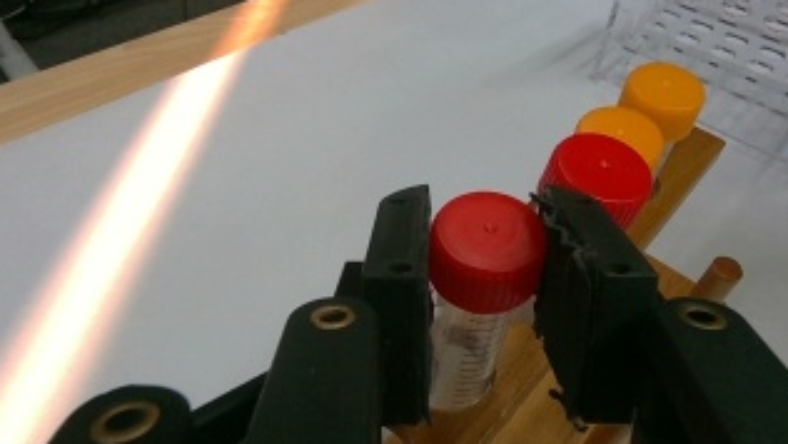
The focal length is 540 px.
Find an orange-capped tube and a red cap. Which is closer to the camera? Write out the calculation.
Orange-capped tube: at (614, 120), depth ~ 12.9 cm
Red cap: at (487, 233), depth ~ 9.0 cm
Compare the depths: 9.0 < 12.9
Closer to the camera: red cap
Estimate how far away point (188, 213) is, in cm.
26.9
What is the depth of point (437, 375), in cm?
10.5
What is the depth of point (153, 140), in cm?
30.3
